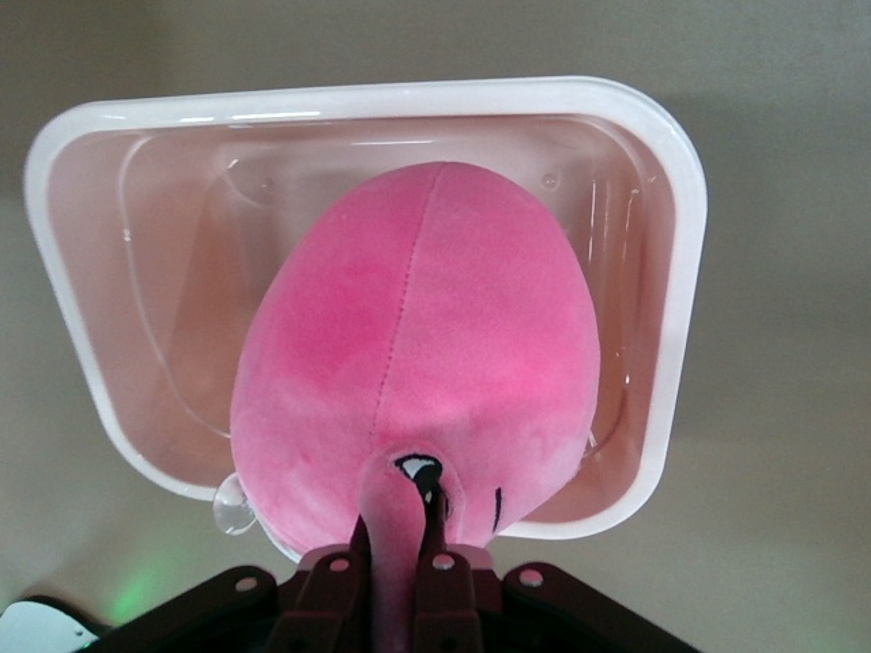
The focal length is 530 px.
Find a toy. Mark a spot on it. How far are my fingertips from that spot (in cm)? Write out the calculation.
Where the fingertips would meet: at (404, 520), depth ≈ 16.4 cm
Toy: at (422, 350), depth ≈ 16.2 cm
Forward = object depth - fingertip depth = 16.2 - 16.4 = -0.2 cm
Right of the fingertips ≈ 0.6 cm
Down from the fingertips ≈ -5.3 cm
Distance = √(forward² + right² + down²) = √((-0.2)² + 0.6² + (-5.3)²) = 5.3 cm
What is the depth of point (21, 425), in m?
0.546
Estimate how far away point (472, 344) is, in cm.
16.9
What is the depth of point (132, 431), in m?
0.324
